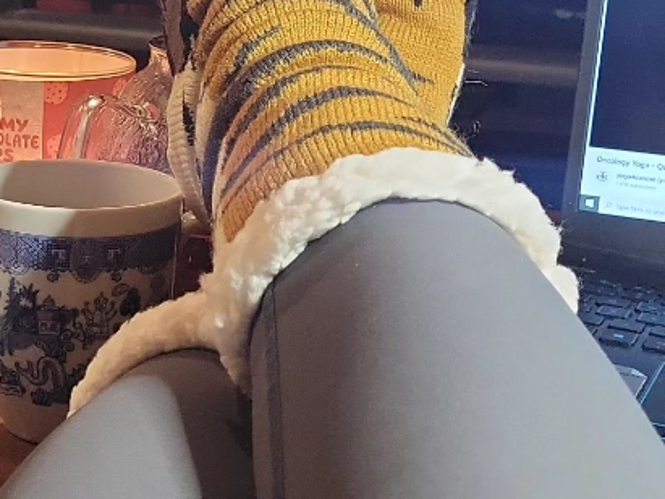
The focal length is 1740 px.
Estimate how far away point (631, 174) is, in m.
0.905
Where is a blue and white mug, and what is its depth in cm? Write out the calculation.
Position in the image: (62, 274)
Opposite edges: (0, 417), (107, 164)
Span in the image = √((107 - 0)² + (417 - 164)²) = 275 px
True span ≈ 10.7 cm
Depth = focal length · true span / span in the image = 1740 · 10.7 / 275 = 67.7 cm
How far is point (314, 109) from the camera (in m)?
0.652
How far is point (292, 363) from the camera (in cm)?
56.9
